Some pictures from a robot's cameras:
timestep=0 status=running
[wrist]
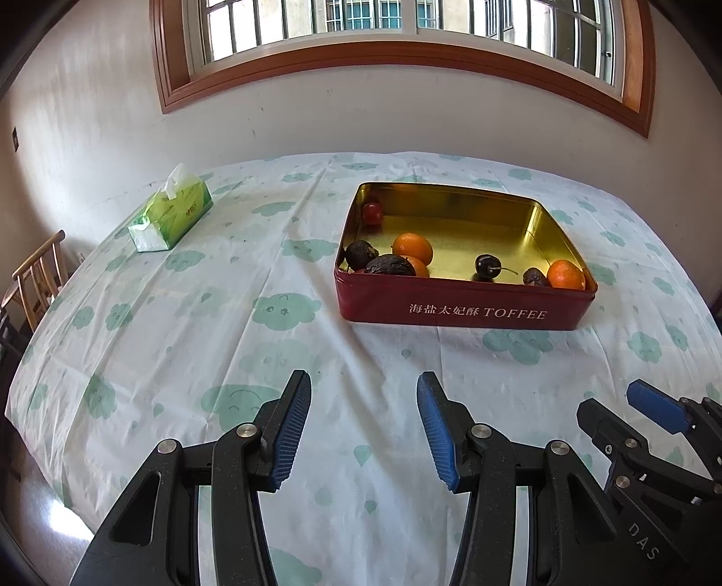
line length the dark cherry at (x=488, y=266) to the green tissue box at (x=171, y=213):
42.9 cm
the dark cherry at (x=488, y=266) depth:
24.9 cm
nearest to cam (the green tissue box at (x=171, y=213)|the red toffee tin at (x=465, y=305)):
the red toffee tin
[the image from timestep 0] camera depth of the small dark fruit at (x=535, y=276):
22.3 cm
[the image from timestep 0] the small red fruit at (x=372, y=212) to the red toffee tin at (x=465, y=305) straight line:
17.5 cm
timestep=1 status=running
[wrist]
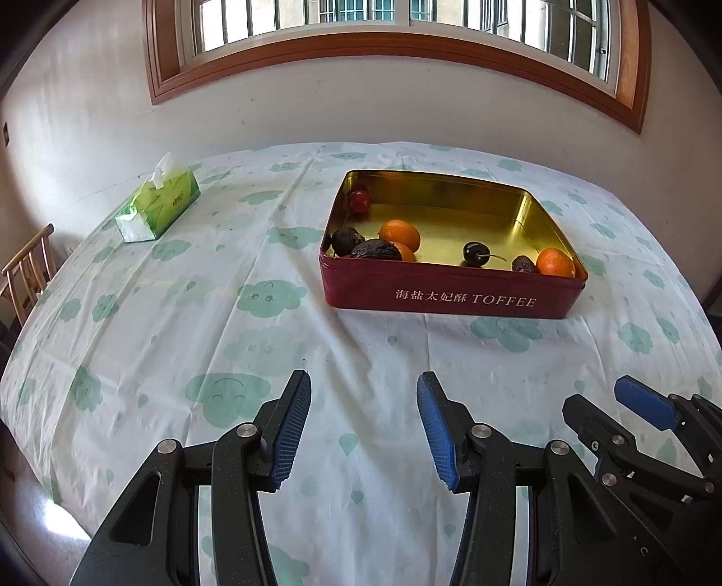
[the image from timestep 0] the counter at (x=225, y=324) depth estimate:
23.8 cm
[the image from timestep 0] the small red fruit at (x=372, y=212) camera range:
32.2 cm
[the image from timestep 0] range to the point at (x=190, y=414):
17.5 cm
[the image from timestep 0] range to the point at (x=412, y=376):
19.8 cm
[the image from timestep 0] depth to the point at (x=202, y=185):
38.5 cm
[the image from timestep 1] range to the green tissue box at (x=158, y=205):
30.6 cm
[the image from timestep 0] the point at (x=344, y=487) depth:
14.4 cm
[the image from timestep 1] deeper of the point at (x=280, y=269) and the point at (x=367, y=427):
the point at (x=280, y=269)
